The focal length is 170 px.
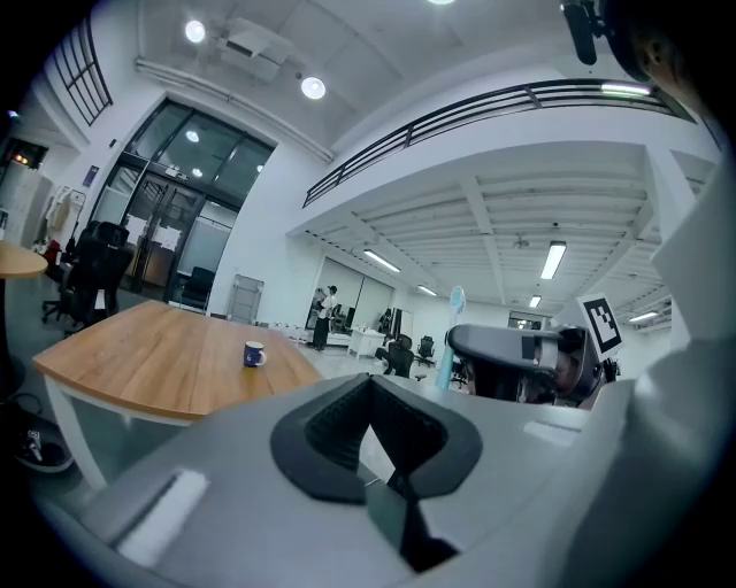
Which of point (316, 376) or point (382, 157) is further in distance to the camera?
point (382, 157)

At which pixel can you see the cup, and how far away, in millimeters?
(253, 356), 596 millimeters

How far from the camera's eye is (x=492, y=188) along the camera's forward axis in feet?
4.654

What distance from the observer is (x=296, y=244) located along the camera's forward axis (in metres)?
4.146

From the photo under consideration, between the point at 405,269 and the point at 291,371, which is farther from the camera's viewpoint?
the point at 405,269

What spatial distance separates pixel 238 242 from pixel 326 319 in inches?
108.93

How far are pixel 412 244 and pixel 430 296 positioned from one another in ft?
11.897

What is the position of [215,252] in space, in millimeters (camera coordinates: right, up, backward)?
(-3442, 903, -3164)

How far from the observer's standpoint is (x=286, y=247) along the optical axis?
3.998 metres

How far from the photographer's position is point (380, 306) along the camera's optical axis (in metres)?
6.484

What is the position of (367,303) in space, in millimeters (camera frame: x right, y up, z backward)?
(22, -430, -6069)

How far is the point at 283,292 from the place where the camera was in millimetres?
4041

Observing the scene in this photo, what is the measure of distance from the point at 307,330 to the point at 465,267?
14.091 ft

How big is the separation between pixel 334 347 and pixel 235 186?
16.768 feet

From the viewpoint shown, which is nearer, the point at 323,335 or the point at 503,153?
the point at 503,153

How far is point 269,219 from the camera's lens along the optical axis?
3625mm

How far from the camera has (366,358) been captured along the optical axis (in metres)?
4.803

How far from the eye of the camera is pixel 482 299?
201.73 inches
